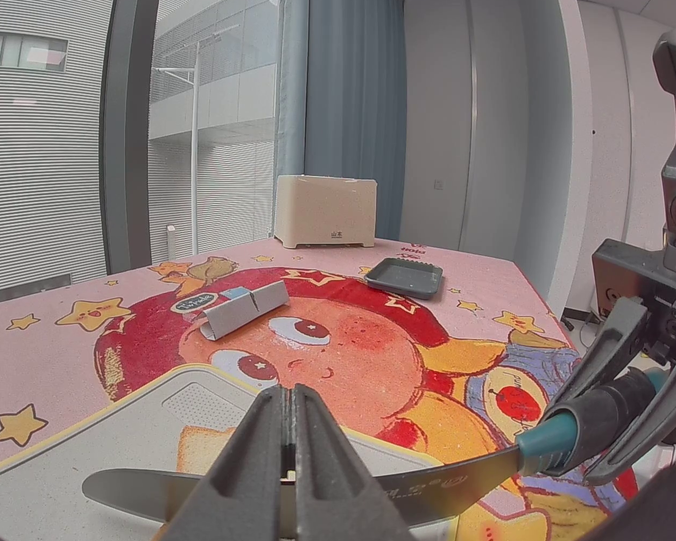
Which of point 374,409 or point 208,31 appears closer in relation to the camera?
point 374,409

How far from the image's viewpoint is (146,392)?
15.3 centimetres

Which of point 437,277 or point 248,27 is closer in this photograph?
point 437,277

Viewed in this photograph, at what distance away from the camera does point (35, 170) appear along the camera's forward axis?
1.346 ft

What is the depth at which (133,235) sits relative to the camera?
581 mm

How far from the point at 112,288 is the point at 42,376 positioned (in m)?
0.190

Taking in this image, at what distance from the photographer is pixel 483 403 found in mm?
199

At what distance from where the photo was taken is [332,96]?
99.4 cm

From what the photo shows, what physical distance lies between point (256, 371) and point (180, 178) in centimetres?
85.2

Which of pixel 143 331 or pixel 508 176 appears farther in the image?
pixel 508 176

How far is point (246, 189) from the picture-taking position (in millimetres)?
1118

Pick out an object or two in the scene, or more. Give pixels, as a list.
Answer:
- steel-bladed knife (452, 482)

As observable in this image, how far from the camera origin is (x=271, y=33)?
991 mm

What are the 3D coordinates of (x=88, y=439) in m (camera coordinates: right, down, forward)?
(-0.133, 0.101, 0.105)

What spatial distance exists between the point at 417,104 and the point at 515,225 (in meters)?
1.435

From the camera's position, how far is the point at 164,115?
2.263 feet

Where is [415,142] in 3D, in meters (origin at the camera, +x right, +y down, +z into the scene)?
(0.771, -1.193, 2.536)

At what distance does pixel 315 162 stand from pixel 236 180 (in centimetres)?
33.3
